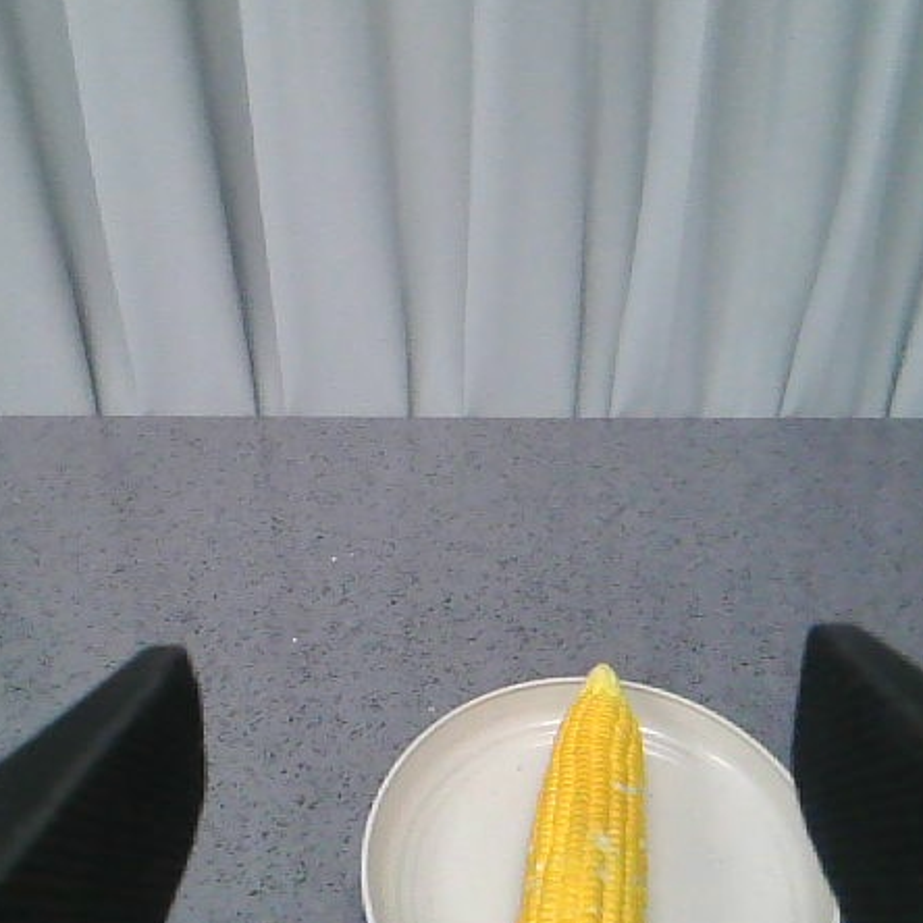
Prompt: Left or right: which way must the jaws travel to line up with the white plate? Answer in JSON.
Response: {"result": "right"}

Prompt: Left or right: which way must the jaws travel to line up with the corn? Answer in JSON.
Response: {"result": "right"}

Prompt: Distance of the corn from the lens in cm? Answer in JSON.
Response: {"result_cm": 37.9}

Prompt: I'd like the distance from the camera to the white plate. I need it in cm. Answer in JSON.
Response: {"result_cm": 42.7}

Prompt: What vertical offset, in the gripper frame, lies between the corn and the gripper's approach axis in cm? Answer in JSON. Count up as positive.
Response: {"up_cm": -22.4}

